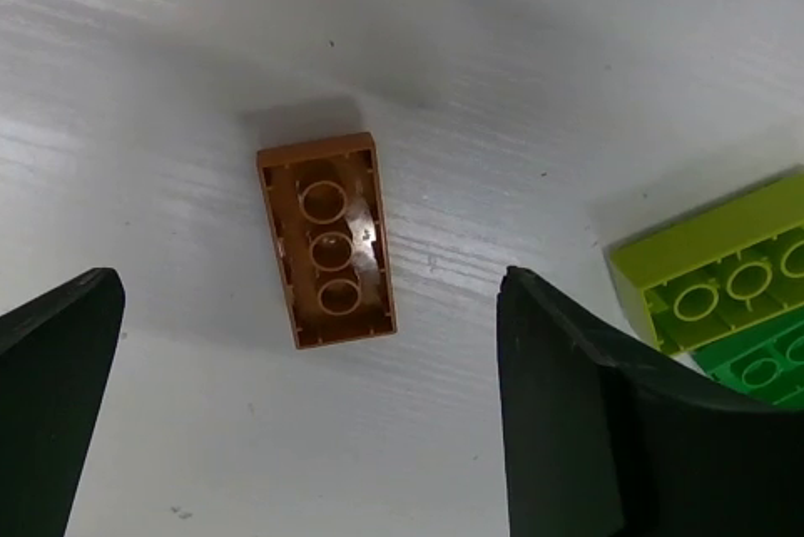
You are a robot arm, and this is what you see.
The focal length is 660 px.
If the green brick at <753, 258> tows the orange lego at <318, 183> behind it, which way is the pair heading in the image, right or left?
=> right
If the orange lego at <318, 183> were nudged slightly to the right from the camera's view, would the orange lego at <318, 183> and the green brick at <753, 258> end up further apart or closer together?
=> closer together
